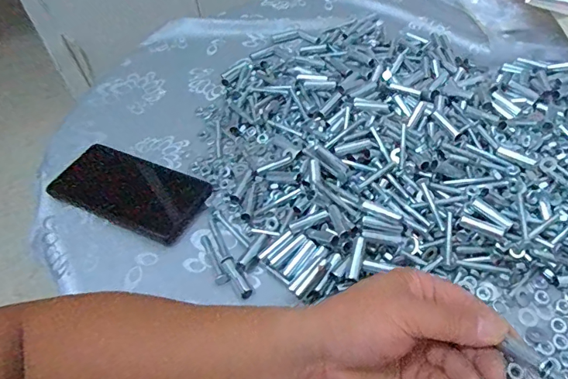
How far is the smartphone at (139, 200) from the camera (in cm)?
46.1
